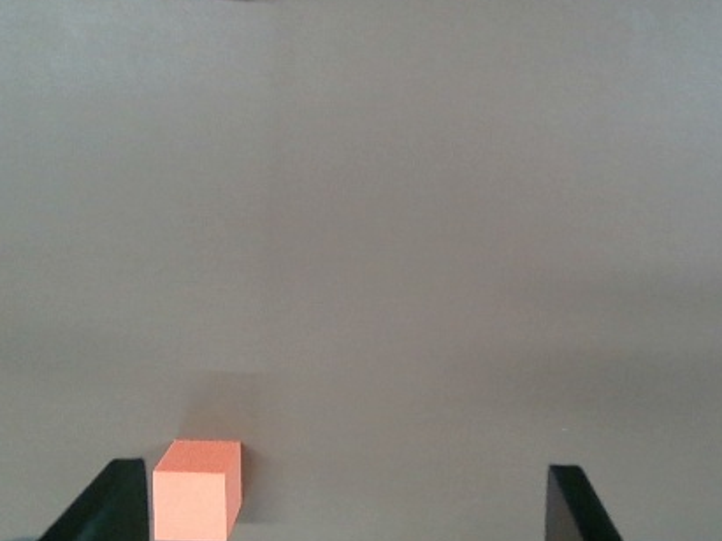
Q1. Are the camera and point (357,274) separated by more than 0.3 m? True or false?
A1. true

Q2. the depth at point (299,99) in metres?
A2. 0.558 m

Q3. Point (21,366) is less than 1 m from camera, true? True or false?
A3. true

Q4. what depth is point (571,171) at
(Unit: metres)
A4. 0.562 m

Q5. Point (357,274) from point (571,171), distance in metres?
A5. 0.203 m

